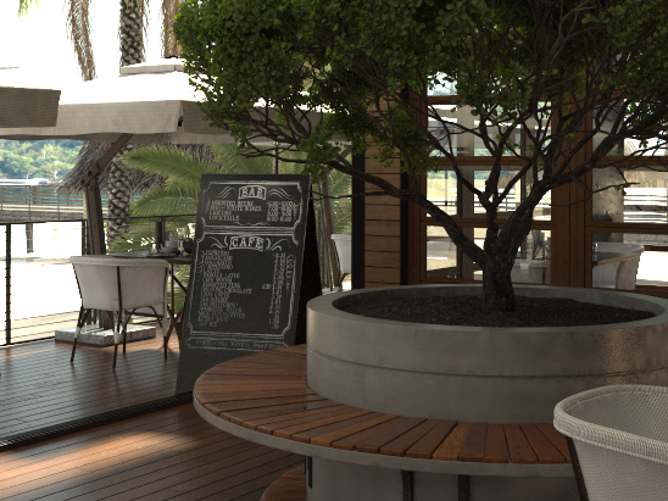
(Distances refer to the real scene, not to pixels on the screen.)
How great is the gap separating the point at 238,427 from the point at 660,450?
1722 mm

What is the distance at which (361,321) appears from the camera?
411 centimetres

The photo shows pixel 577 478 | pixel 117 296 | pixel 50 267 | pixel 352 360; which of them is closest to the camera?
pixel 577 478

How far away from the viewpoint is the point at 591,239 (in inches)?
289

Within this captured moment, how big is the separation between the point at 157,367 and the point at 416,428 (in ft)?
14.3

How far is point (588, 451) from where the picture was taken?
2807mm

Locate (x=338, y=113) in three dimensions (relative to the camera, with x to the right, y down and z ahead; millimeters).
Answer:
(22, -699, 5495)

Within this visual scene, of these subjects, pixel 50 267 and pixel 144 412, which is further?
pixel 50 267

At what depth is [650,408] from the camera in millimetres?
3211

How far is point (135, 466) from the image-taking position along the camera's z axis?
17.3 ft

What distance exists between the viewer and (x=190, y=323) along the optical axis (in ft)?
22.9

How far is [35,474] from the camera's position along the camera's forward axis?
514 cm

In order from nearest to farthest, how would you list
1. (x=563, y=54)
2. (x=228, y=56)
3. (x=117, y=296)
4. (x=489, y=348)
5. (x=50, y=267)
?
(x=228, y=56), (x=489, y=348), (x=563, y=54), (x=117, y=296), (x=50, y=267)

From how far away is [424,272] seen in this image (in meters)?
8.10

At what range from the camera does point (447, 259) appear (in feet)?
26.2

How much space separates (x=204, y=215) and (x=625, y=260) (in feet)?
9.27

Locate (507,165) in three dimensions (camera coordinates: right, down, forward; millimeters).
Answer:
(1239, -609, 7653)

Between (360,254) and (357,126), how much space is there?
2.89 metres

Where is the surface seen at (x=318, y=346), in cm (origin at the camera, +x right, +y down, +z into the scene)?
(-6, 38, 437)

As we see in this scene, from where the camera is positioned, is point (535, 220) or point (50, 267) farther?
point (50, 267)

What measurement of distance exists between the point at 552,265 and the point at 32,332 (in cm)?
1766

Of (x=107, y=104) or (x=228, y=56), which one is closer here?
(x=228, y=56)

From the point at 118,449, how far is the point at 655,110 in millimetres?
3173
